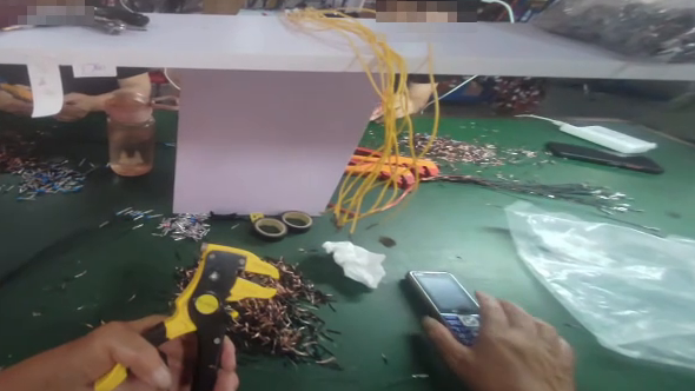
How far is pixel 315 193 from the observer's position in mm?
611

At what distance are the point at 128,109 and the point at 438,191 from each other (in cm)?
57.8

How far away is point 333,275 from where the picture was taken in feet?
1.780

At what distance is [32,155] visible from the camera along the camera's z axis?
1.805 ft

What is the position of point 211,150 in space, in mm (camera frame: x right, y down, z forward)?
(-165, -76, 470)

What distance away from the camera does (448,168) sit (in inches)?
35.09

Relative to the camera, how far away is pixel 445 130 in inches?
42.54

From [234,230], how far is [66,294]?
0.831 ft

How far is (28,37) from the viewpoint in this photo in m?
0.221

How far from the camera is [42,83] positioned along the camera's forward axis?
222 millimetres

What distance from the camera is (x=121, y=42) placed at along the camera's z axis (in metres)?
0.259

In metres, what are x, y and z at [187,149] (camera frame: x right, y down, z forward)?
(-0.192, -0.075, 0.452)

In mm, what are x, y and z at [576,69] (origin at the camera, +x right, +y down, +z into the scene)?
(167, -136, 395)

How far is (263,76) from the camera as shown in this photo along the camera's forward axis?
0.431 m

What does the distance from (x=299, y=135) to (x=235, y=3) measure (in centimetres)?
200.0

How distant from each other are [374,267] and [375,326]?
9.6 centimetres
